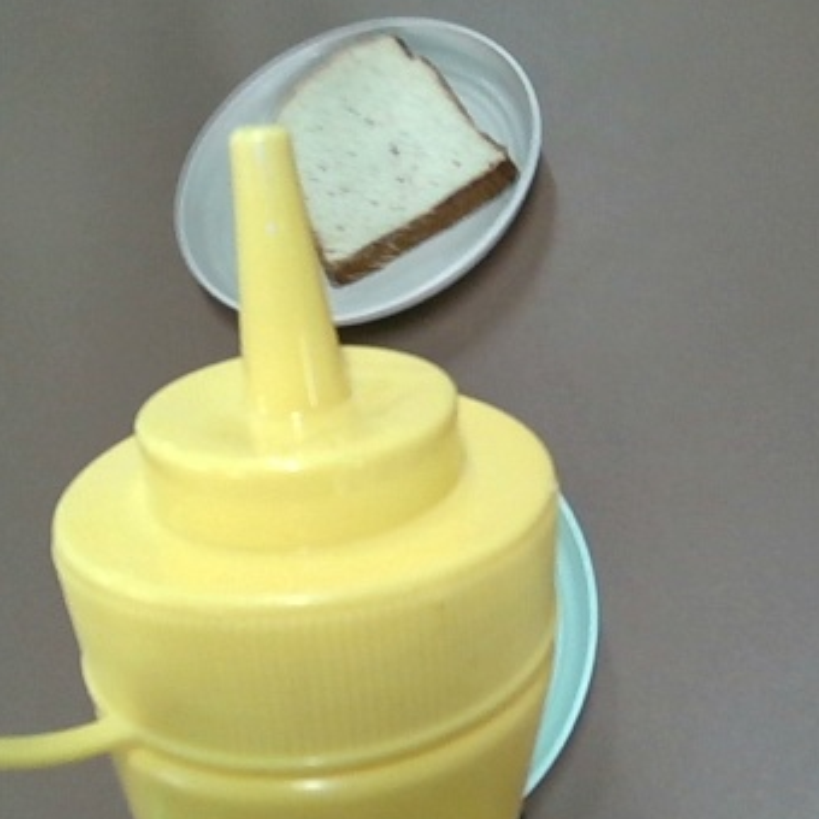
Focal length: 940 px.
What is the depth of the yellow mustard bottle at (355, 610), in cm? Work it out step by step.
Actual span ≈ 5.2 cm
Edge pixels: (71, 610), (552, 610)
Apparent span = 552 - 71 = 481 px
Distance = focal length * actual span / apparent span = 940 * 5.2 / 481 = 10.2 cm
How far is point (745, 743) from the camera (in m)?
0.346
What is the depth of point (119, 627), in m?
0.094
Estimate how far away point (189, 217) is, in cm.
50.3
